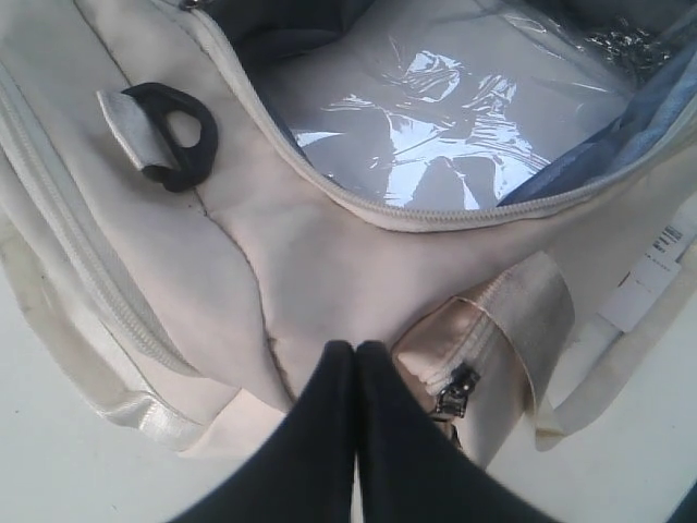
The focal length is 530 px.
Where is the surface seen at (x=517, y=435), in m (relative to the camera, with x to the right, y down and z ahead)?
(0.098, 0.114, 0.311)

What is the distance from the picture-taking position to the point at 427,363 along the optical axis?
180 mm

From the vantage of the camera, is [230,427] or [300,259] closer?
[300,259]

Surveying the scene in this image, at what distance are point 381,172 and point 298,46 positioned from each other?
10.1cm

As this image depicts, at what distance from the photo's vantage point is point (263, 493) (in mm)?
64

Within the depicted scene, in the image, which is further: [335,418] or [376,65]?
[376,65]

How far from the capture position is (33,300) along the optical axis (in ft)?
1.001

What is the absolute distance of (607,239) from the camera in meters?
0.243

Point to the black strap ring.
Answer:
(174, 137)

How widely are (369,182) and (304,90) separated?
7.9 cm

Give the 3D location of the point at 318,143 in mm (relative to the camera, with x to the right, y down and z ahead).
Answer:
(-18, -59, 334)

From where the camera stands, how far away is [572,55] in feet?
1.214

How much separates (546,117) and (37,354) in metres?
0.344

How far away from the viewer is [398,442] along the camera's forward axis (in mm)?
77

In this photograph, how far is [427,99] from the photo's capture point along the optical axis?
351 mm

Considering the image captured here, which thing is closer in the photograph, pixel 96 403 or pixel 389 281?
pixel 389 281

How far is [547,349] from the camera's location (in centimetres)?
20.3

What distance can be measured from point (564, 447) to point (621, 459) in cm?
3.2
